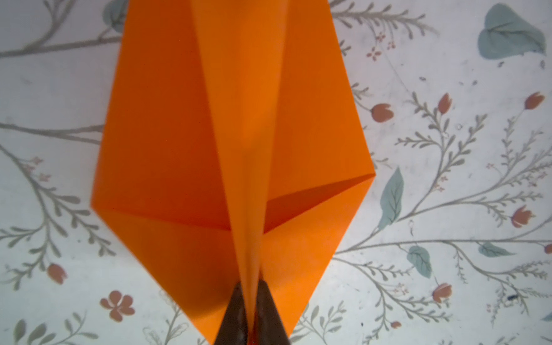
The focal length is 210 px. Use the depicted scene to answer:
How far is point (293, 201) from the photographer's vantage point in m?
0.088

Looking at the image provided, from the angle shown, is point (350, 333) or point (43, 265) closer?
point (43, 265)

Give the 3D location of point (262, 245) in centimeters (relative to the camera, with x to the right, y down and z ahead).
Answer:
(-0.6, 2.9, 8.9)

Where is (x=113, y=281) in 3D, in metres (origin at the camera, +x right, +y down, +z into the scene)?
(-0.078, 0.049, 0.093)

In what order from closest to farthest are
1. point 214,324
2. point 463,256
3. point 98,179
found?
point 98,179 → point 214,324 → point 463,256

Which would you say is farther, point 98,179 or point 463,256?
point 463,256

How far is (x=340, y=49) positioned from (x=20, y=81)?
0.119 meters

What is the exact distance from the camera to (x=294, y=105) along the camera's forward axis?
8.2cm

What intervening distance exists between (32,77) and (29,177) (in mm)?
38

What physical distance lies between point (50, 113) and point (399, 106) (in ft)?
0.460

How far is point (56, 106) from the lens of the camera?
2.80 inches

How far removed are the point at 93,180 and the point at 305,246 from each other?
0.093 meters

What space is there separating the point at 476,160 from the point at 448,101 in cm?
3.2

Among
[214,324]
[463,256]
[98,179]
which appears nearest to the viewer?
[98,179]

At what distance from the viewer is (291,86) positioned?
0.263 feet

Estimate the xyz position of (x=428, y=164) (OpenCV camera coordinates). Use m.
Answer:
(0.070, -0.003, 0.106)

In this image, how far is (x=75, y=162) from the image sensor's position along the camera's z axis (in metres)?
0.077

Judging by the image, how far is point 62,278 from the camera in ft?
0.288

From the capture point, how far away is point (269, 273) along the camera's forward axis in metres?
0.094

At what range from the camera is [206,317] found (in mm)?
96

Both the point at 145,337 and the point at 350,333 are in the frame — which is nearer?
the point at 145,337

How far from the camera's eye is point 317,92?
8.3 centimetres

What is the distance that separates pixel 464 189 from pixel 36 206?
195 mm
